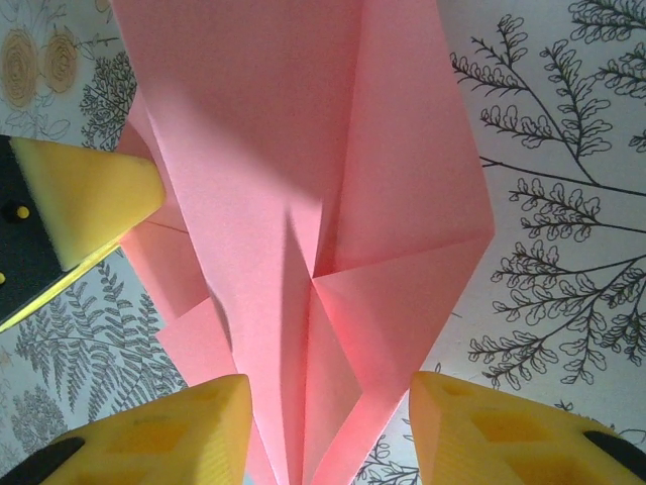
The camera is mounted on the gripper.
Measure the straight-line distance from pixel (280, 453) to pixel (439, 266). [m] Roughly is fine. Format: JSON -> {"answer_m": 0.08}
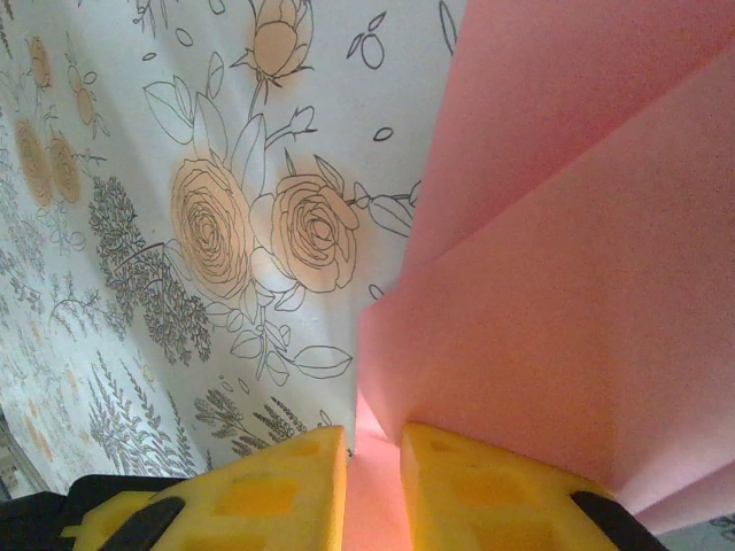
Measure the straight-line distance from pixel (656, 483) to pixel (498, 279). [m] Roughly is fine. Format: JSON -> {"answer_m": 0.04}
